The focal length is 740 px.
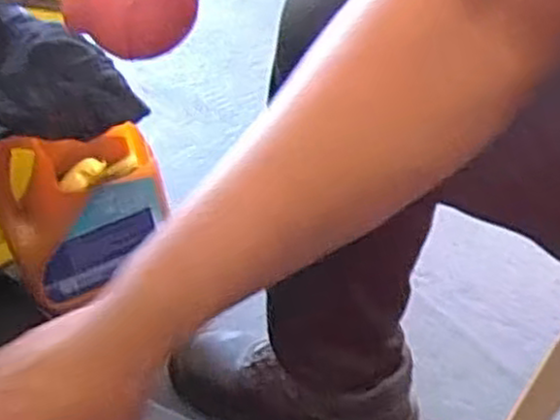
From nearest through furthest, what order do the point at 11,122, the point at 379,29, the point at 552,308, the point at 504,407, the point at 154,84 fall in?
1. the point at 379,29
2. the point at 11,122
3. the point at 504,407
4. the point at 552,308
5. the point at 154,84

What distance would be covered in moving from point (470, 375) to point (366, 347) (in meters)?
0.21

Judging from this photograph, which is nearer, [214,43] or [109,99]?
[109,99]

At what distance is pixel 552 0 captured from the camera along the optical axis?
11.84 inches

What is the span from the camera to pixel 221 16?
1495 millimetres

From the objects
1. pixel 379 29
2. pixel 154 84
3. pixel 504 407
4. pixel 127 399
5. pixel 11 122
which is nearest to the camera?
pixel 379 29

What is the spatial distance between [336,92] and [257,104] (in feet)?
3.22

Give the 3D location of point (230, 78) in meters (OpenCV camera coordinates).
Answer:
(-0.089, -0.240, 1.358)

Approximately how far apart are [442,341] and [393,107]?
25.40 inches

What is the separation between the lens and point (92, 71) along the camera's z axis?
72.9 cm

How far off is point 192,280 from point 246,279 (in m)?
0.03

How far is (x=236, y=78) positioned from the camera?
1358mm

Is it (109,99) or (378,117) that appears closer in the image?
(378,117)

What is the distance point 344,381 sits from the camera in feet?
2.46

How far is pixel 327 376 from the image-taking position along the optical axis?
753 mm

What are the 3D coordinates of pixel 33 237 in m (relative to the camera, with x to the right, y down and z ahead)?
(-0.298, 0.033, 0.919)

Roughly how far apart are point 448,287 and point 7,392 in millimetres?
685

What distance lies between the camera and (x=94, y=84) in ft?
2.35

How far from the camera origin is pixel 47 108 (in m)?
0.70

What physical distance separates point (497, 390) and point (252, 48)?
2.695ft

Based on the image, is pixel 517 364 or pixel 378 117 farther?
pixel 517 364

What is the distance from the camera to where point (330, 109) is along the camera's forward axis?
335mm

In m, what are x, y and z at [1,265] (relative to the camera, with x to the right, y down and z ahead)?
(-0.387, 0.077, 1.058)
